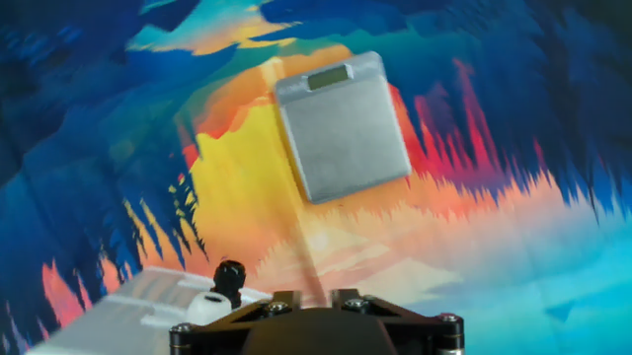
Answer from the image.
**Question:** the silver pocket scale how wide
Answer in mm.
**Answer:** 110 mm

**Question:** Tell me the distance from the viewpoint to the black knob seen at (230, 276). Answer in mm.
**Answer:** 372 mm

**Question:** How far from the camera would you say the white knob seen at (207, 306) is in mm?
**Answer:** 283 mm

